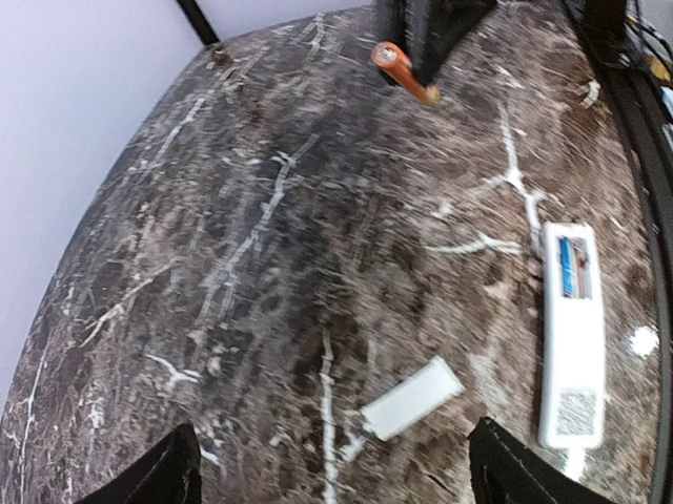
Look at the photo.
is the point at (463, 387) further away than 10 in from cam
No
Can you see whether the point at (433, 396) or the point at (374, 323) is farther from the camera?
The point at (374, 323)
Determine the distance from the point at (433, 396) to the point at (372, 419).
About 1.6 in
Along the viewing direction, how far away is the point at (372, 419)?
About 8.4 in
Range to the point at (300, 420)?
About 9.1 in
